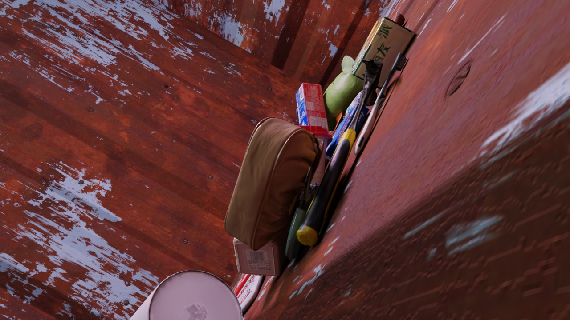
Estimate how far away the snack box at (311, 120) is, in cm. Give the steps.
Opposite edges: (308, 83), (323, 157)
Real size parallel to the image plane ≈ 19.0 cm
Size in the image = √((323 - 308)² + (157 - 83)²) = 76 px
Focal length ≈ 410 px
Depth = focal length · real size / size in the image = 410 · 19.0 / 76 = 102.5 cm
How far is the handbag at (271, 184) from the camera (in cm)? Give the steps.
Opposite edges: (297, 125), (250, 248)
Real size parallel to the image plane ≈ 20.7 cm
Size in the image = √((297 - 250)² + (248 - 125)²) = 132 px
Depth = focal length · real size / size in the image = 410 · 20.7 / 132 = 64.3 cm
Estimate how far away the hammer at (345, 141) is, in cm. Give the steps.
Opposite edges: (376, 60), (305, 245)
Real size parallel to the image plane ≈ 29.5 cm
Size in the image = √((376 - 305)² + (245 - 60)²) = 198 px
Depth = focal length · real size / size in the image = 410 · 29.5 / 198 = 61.1 cm
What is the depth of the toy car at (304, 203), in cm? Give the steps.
Opposite edges: (314, 182), (292, 230)
Real size parallel to the image plane ≈ 9.2 cm
Size in the image = √((314 - 292)² + (230 - 182)²) = 53 px
Depth = focal length · real size / size in the image = 410 · 9.2 / 53 = 71.2 cm
